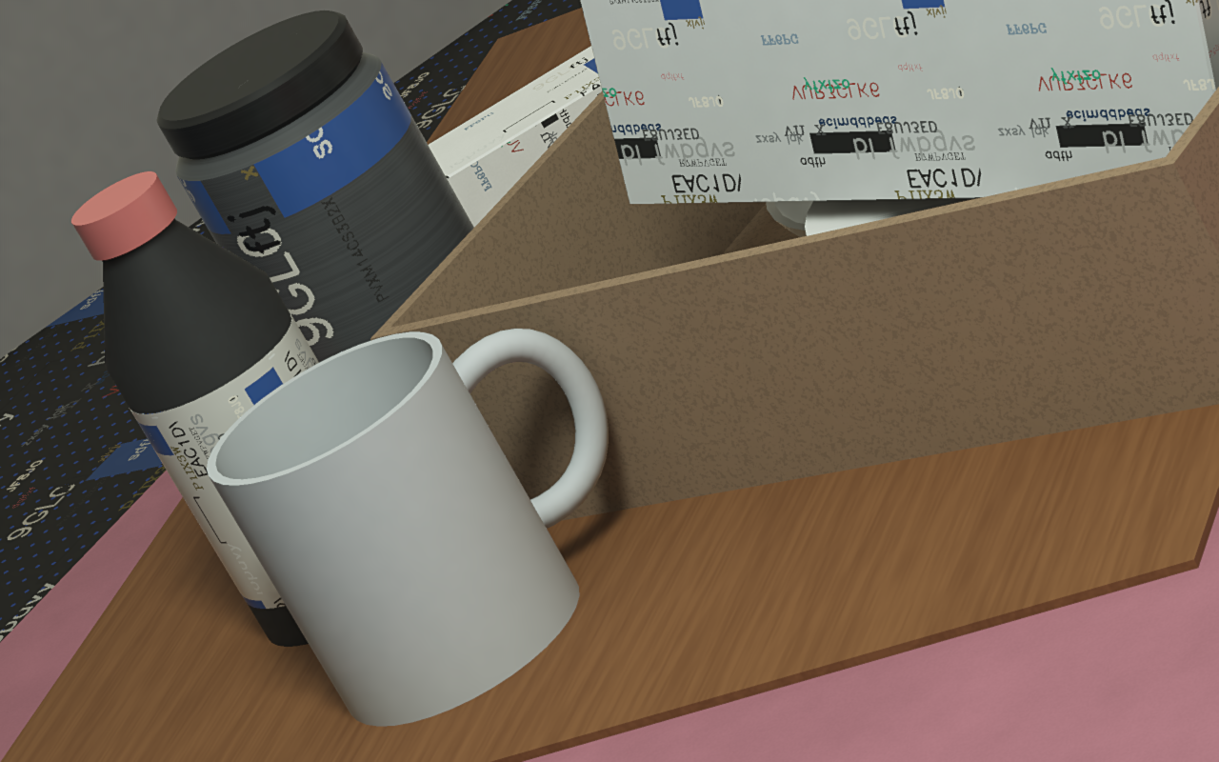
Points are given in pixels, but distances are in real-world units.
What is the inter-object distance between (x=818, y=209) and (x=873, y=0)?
3.30 inches

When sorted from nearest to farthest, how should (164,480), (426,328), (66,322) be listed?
(426,328) < (164,480) < (66,322)

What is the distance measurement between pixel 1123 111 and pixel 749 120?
0.129 m

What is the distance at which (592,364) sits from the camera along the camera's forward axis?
1.397 meters

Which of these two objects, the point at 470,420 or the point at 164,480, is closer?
the point at 470,420

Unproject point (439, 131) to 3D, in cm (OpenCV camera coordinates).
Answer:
(-6.8, -10.0, 185.6)

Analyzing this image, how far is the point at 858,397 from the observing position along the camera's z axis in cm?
135.1

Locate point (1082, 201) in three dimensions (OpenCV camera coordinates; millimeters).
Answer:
(130, -49, 1269)

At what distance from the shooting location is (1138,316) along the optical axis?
50.49 inches

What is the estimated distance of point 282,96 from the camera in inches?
58.06

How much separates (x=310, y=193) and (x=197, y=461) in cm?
10.4

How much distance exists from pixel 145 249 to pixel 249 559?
104mm

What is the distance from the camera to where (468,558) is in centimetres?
134.7

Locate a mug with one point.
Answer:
(409, 518)

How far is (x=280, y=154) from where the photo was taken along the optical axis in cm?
147.7

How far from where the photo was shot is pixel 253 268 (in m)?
1.439

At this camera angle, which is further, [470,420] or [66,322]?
[66,322]

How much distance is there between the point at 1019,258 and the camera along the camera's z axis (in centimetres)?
129.1
